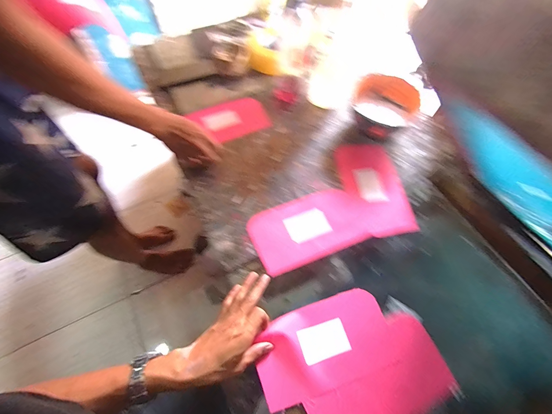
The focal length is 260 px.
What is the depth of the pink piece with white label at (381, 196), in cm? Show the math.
Edges: (355, 144), (392, 235)
True size ≈ 22.2 cm
Apparent size = √((392 − 355)² + (235 − 144)²) = 98 px
Depth = focal length × true size / apparent size = 260 × 22.2 / 98 = 58.9 cm
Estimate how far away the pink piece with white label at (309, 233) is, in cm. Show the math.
Edges: (258, 258), (364, 214)
True size ≈ 23.4 cm
Apparent size = √((364 − 258)² + (258 − 214)²) = 115 px
Depth = focal length × true size / apparent size = 260 × 23.4 / 115 = 52.9 cm
